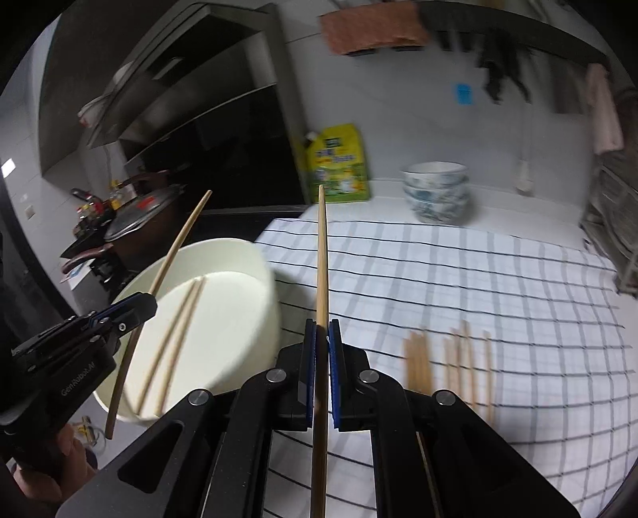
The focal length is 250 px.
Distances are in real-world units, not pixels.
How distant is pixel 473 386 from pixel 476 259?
0.645 feet

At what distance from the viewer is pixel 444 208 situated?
352mm

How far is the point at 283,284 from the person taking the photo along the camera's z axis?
1.176 feet

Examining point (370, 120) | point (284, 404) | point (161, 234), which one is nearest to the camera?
point (284, 404)

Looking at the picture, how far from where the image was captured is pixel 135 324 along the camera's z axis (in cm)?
12.3

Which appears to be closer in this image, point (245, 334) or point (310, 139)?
point (245, 334)

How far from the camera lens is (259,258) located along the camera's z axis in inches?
11.37

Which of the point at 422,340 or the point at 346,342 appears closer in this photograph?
the point at 422,340

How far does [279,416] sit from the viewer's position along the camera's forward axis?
0.209ft

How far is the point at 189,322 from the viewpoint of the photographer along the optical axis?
0.299m

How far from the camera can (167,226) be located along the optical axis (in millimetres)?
376

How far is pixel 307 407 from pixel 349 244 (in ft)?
1.120

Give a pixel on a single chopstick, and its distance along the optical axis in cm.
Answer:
[323,255], 15.8 cm

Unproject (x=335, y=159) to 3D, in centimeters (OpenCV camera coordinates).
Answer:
(3.3, -24.6, 49.7)

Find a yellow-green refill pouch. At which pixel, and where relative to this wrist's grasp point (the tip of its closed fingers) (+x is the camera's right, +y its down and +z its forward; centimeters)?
[339,163], offset (4.0, -27.3, 36.9)

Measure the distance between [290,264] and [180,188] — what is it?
0.278 m

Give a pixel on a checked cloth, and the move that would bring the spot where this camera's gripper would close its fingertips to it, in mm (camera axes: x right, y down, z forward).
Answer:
(458,287), offset (179, -16, 156)

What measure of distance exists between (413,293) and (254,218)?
1.399 ft

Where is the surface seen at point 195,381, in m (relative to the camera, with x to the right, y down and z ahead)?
(-0.138, 0.122, 0.226)

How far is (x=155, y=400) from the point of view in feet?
0.682
